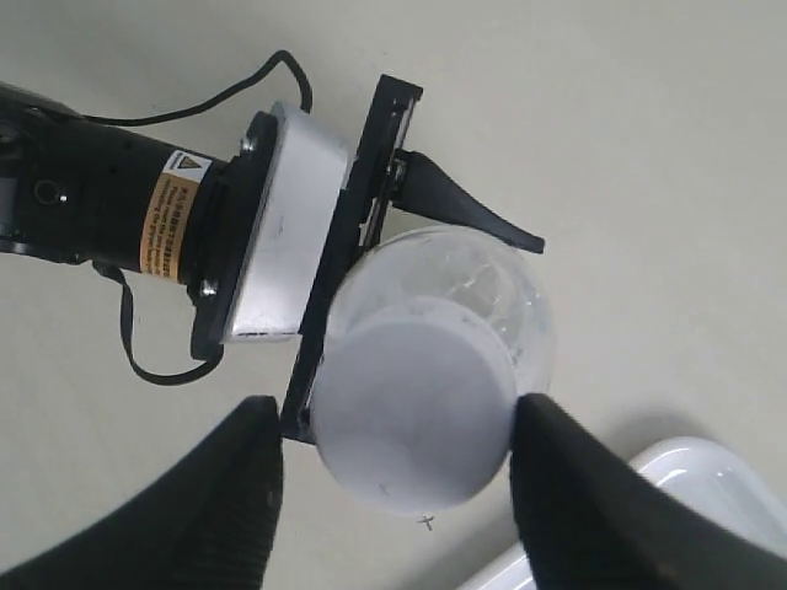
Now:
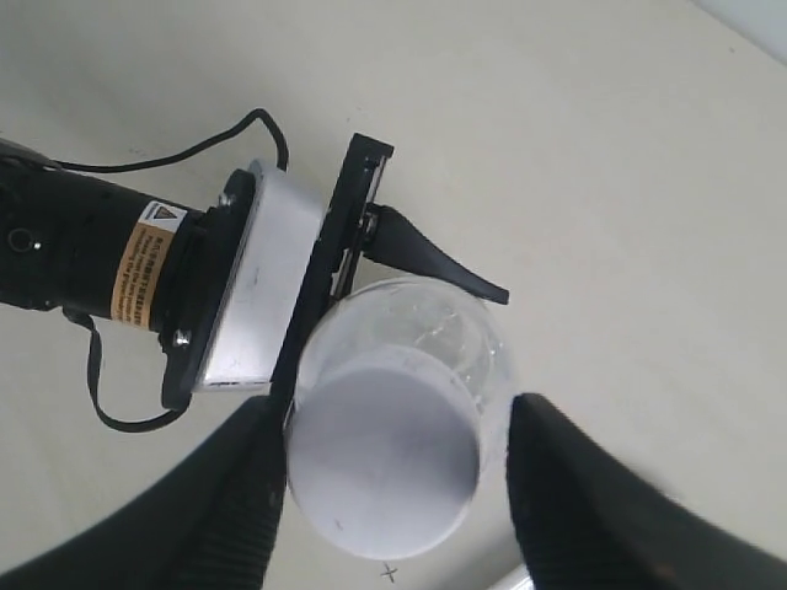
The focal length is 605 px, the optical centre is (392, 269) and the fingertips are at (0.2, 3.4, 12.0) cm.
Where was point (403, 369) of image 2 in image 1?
[434, 321]
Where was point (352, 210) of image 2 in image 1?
[379, 157]
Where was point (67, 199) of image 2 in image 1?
[90, 150]
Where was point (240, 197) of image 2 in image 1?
[262, 140]
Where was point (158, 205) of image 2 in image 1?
[181, 155]
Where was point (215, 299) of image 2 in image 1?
[241, 249]
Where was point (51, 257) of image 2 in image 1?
[77, 210]
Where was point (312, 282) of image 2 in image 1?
[339, 232]
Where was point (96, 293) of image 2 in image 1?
[124, 245]
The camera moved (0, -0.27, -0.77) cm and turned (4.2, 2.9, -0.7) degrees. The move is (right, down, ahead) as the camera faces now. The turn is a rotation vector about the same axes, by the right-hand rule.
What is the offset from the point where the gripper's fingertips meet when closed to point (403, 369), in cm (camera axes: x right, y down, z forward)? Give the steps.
Same point in image 1: (434, 321)
Lens distortion: small
Corrected for the turn = (434, 321) rotated by (-4.2, -2.9, 0.7) degrees = (403, 366)
Disparity in y = 366 - 369 = -3 px, too small to triangulate
Depth by eye: about 12.5 cm
Right of the camera = (x - centre x) * depth / focal length = (403 - 392) * 12.5 / 605 = 0.2 cm
Down from the camera = (y - centre y) * depth / focal length = (369 - 269) * 12.5 / 605 = 2.1 cm
From the fingertips = (right, down, depth) - fingertips = (0.2, 2.1, 12.5) - (0.2, 3.4, 12.0) = (0.0, -1.3, 0.5) cm
Is that point where the fingertips would close? maybe
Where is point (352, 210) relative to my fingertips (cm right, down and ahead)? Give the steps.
Same point in image 1: (379, 157)
Lens distortion: small
Corrected for the turn = (379, 157) rotated by (-4.2, -2.9, 0.7) degrees = (350, 202)
Disparity in y = 202 - 210 = -8 px, too small to triangulate
Depth by eye: about 26.2 cm
Right of the camera = (x - centre x) * depth / focal length = (352 - 392) * 26.2 / 605 = -1.7 cm
Down from the camera = (y - centre y) * depth / focal length = (210 - 269) * 26.2 / 605 = -2.6 cm
From the fingertips = (right, down, depth) - fingertips = (-1.7, -2.6, 26.2) - (0.2, 3.4, 12.0) = (-1.9, -6.0, 14.2) cm
Is that point where the fingertips would close? no
